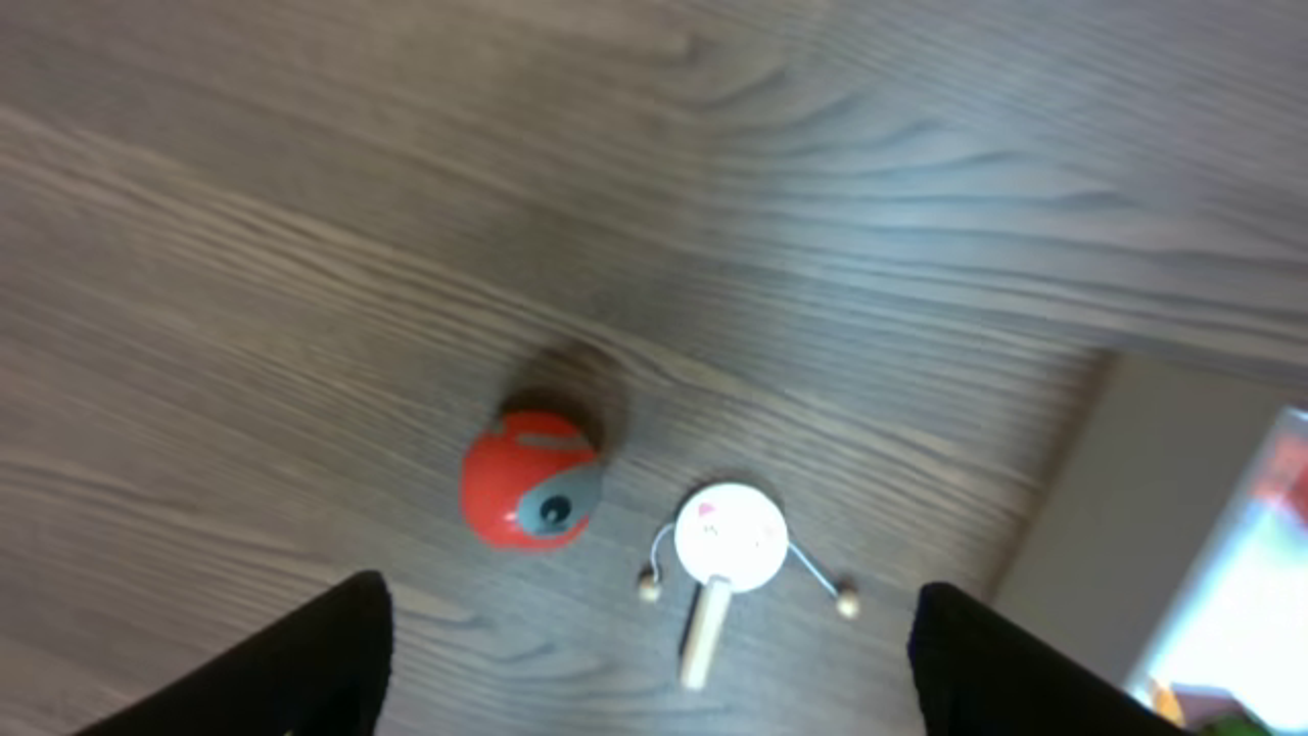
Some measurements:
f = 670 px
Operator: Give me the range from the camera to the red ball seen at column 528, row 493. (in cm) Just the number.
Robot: 25.1
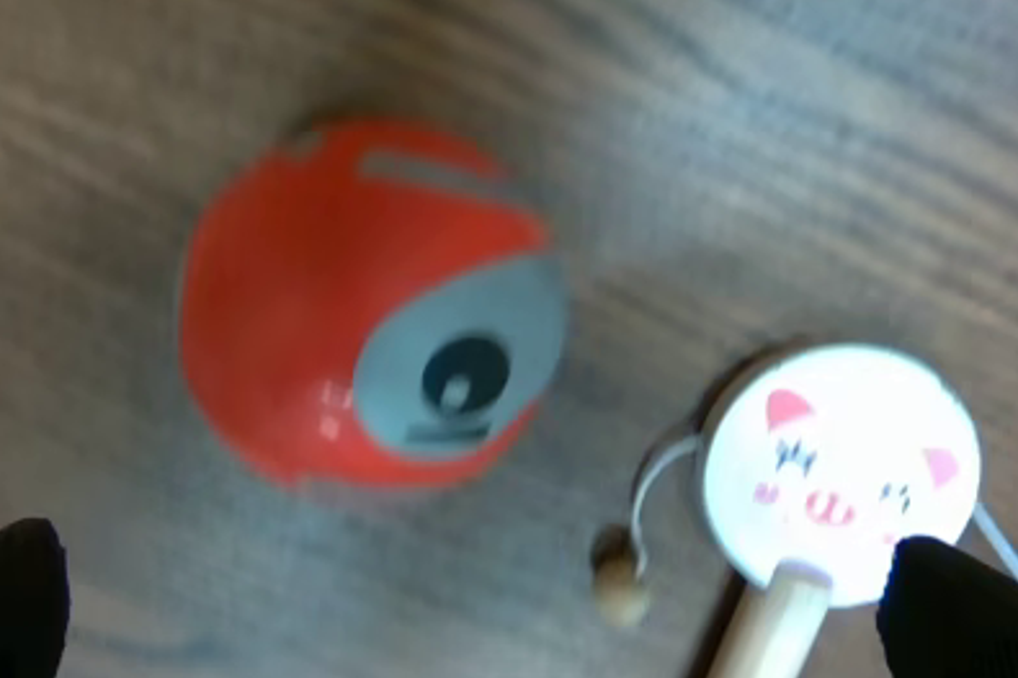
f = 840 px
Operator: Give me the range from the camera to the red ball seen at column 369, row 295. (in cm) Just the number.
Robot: 10.4
